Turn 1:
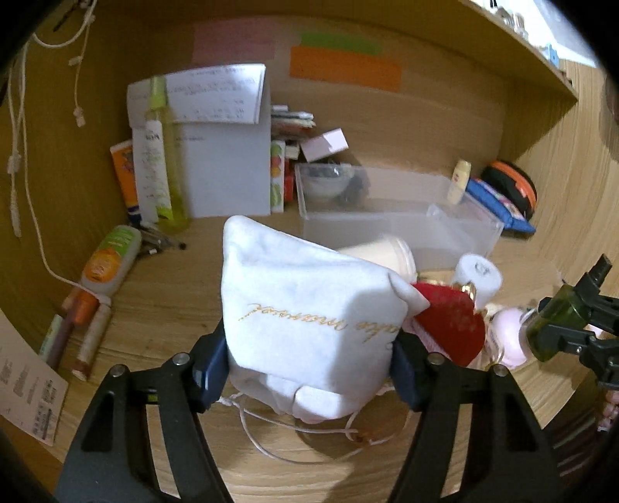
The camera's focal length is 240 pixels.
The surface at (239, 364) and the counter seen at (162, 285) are 18.7 cm apart.
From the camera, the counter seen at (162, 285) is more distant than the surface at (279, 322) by 13.2 cm.
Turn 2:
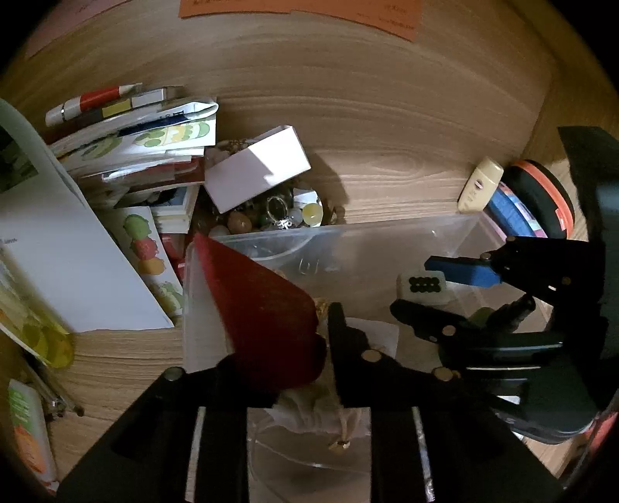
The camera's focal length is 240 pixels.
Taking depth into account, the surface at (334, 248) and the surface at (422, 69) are 20.9 cm apart.
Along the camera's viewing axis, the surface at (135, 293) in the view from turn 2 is 12.8 cm out.
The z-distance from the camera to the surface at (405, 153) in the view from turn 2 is 25.4 cm.
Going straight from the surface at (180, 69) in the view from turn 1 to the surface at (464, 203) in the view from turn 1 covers 53.2 cm.
